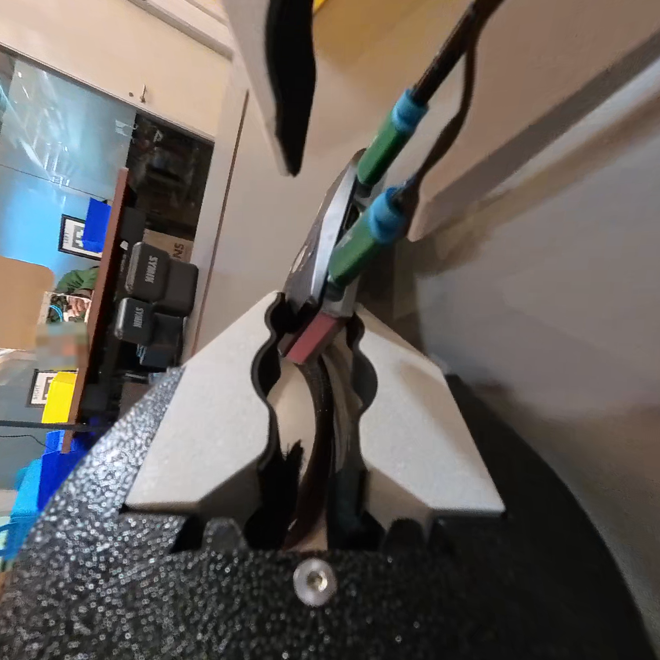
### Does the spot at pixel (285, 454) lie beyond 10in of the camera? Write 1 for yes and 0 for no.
0

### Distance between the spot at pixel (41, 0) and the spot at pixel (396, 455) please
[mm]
4757

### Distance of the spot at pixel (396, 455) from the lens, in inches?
2.9

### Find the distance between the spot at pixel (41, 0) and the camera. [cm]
295.1

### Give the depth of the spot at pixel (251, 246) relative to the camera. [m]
0.334

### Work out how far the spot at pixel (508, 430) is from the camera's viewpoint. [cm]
8.0

